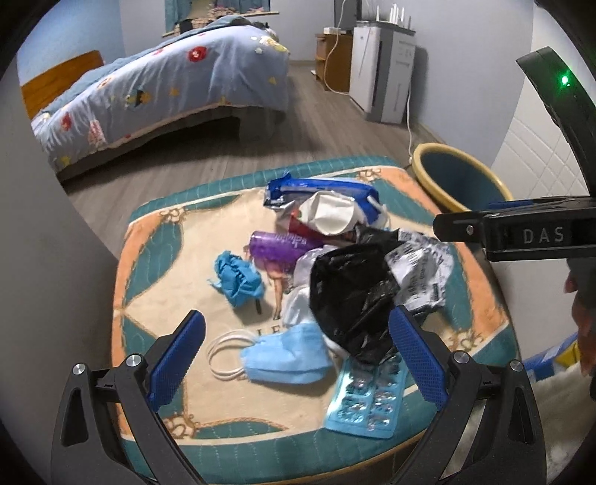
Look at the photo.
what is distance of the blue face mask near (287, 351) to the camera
approximately 0.189m
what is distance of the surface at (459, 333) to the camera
approximately 0.199m
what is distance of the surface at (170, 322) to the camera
approximately 0.226m
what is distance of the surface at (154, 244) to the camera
approximately 0.289m
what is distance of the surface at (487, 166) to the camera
approximately 0.612m
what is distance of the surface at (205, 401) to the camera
approximately 0.176m
